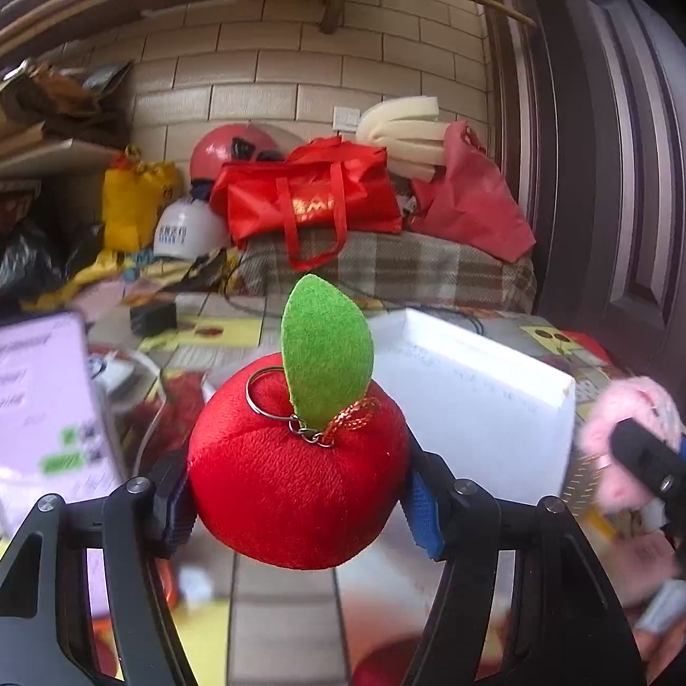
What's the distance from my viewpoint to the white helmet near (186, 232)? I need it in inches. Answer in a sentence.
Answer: In camera coordinates, the white helmet near (186, 232) has a depth of 28.1in.
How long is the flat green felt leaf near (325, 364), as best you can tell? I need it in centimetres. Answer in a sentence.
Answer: The estimate for the length of the flat green felt leaf near (325, 364) is 3.9cm.
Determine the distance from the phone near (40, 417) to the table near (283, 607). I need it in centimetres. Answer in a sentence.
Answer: The distance of the phone near (40, 417) from the table near (283, 607) is about 14.7cm.
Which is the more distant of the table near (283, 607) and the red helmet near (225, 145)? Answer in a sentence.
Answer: Seen from the camera, of the table near (283, 607) and the red helmet near (225, 145) the further one is the red helmet.
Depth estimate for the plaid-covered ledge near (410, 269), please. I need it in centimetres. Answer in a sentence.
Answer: Relative to the camera, the plaid-covered ledge near (410, 269) sits at a depth of 67.4cm.
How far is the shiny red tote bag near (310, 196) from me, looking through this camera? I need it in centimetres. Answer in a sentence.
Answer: Measured from the camera, the shiny red tote bag near (310, 196) is 60.8cm away.
